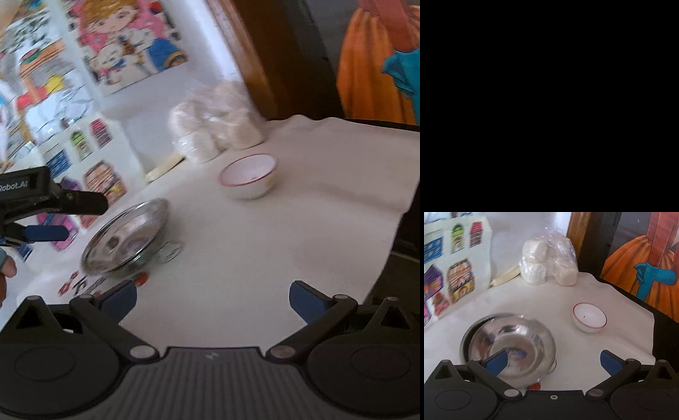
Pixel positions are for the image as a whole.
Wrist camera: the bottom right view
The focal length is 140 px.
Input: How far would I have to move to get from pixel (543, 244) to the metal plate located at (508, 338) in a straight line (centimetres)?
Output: 27.2 cm.
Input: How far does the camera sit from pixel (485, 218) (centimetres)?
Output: 25.7 cm.
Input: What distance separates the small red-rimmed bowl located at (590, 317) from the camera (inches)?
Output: 14.6 in.
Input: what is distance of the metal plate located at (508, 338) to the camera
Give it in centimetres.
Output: 27.5 cm.
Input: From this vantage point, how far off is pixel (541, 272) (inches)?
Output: 16.9 in.
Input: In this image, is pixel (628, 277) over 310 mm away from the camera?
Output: Yes.
